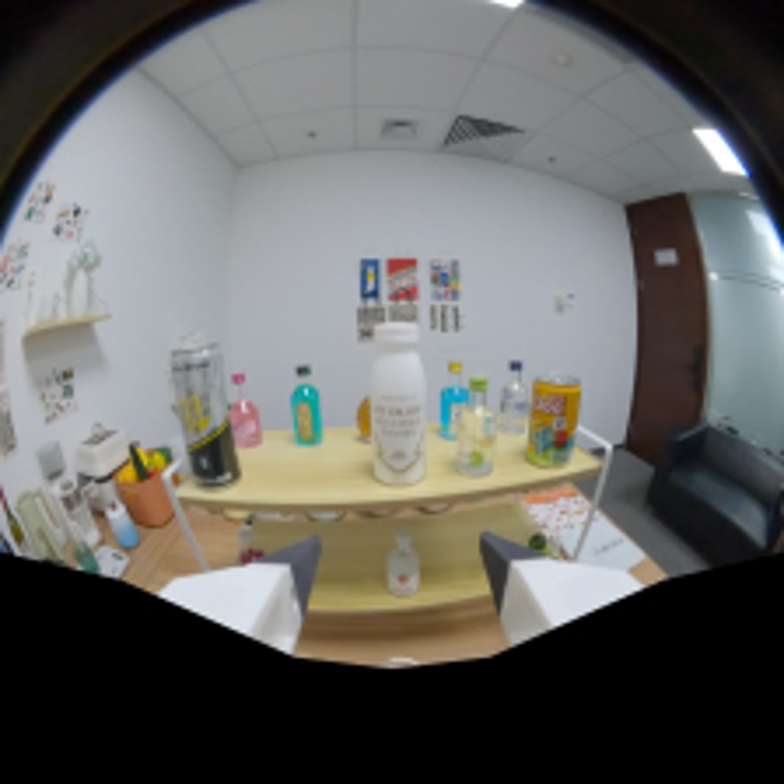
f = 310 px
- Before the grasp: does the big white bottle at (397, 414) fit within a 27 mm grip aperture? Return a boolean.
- False
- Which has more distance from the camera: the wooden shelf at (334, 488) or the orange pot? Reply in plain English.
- It's the orange pot.
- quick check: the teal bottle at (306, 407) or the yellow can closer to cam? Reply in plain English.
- The yellow can is closer.
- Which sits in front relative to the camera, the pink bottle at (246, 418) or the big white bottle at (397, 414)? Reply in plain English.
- the big white bottle
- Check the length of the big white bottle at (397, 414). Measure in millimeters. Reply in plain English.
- Somewhere around 147 mm.
